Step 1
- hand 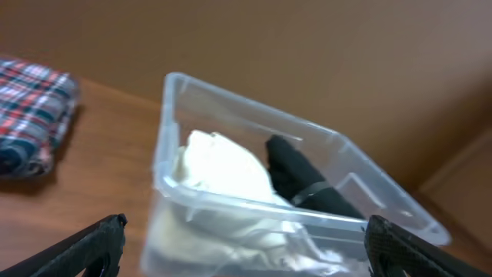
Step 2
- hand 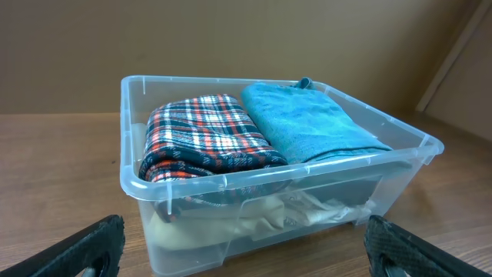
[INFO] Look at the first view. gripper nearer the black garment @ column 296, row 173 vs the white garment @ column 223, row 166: the white garment
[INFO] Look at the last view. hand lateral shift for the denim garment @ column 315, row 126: 95mm right
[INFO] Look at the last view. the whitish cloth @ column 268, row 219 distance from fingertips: 173mm
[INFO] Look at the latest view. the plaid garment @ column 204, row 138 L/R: left
